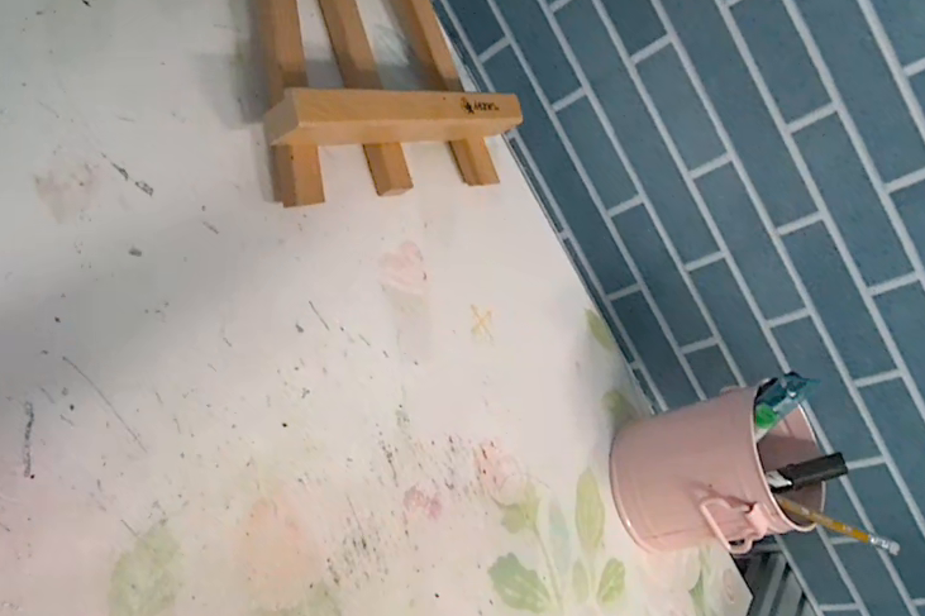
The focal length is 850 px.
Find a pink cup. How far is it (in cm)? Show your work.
Pixel: (692, 495)
Opposite edges: (618, 511), (819, 444)
Size in the image = √((819 − 618)² + (511 − 444)²) = 212 px
Physical size ≈ 15.7 cm
Depth = focal length × physical size / size in the image = 850 × 15.7 / 212 = 62.9 cm
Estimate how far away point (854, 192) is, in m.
0.621
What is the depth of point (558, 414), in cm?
58.9
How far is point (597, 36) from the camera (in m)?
0.669
